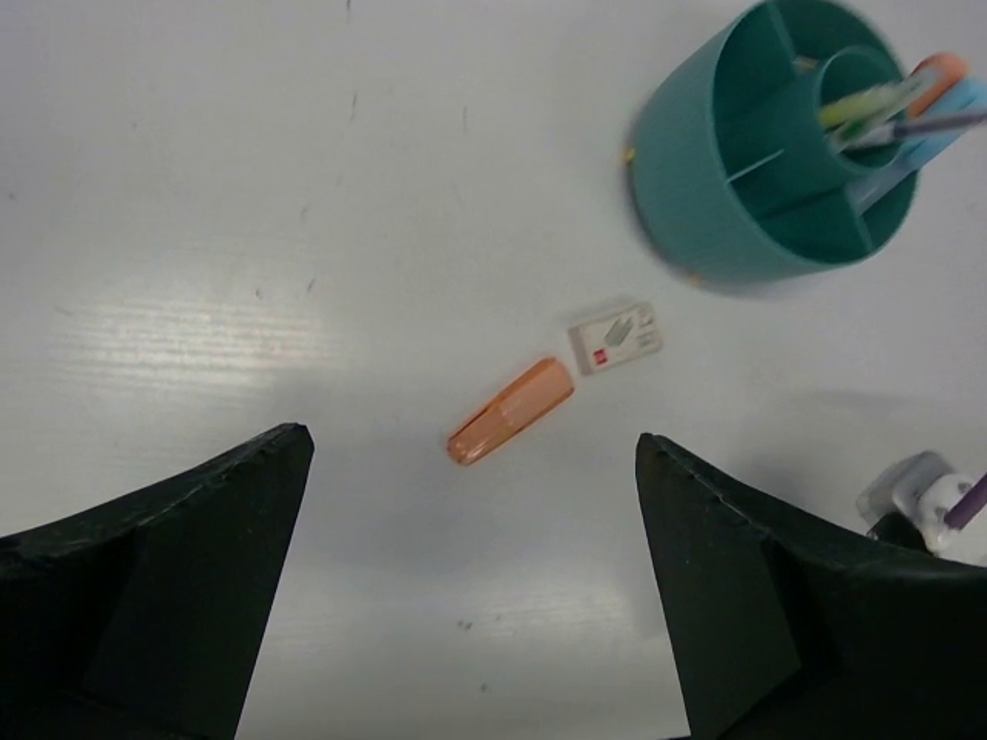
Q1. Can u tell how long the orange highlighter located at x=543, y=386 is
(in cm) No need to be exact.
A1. Around 8 centimeters long.

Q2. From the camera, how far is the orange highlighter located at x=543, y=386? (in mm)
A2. Somewhere near 353 millimeters.

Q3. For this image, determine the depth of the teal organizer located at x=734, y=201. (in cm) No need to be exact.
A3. It's about 30 centimeters away.

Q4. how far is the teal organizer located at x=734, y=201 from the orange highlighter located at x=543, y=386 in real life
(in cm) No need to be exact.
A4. About 14 centimeters.

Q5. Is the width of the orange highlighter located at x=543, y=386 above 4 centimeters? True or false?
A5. False

